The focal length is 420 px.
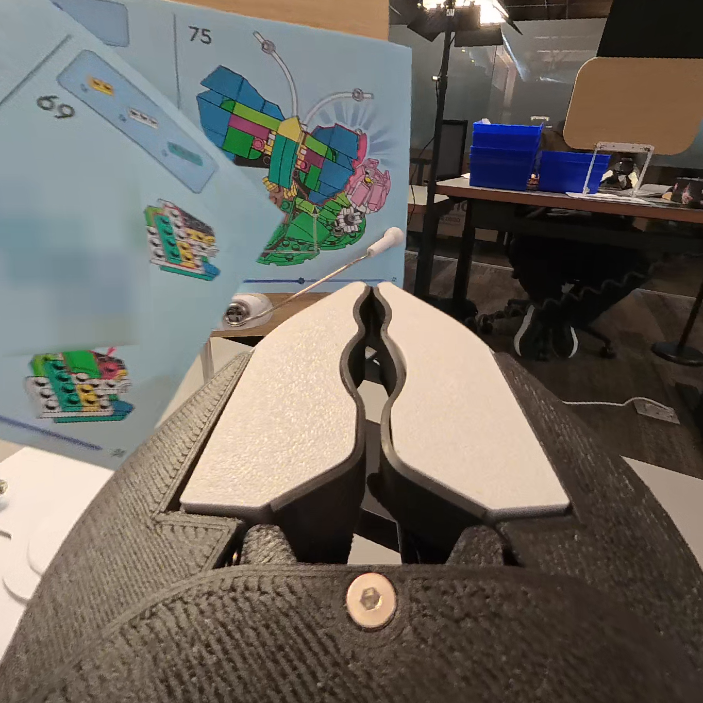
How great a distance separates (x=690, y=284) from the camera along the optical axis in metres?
3.037

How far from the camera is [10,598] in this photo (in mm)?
248

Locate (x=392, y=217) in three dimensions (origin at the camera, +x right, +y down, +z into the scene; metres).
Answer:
(0.023, -0.074, 0.215)

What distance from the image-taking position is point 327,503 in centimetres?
7.3

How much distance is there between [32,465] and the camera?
333 millimetres

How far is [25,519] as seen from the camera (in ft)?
0.943

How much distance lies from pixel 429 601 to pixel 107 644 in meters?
0.037

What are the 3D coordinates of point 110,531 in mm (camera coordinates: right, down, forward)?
(-35, 25, 66)

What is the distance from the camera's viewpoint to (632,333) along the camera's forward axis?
2389 mm

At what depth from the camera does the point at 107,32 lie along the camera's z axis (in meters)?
0.166

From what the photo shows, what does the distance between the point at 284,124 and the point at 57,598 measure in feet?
0.637

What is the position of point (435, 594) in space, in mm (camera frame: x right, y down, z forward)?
(11, 29, 53)

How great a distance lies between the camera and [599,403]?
68.24 inches

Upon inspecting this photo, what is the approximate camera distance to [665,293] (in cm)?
310.3
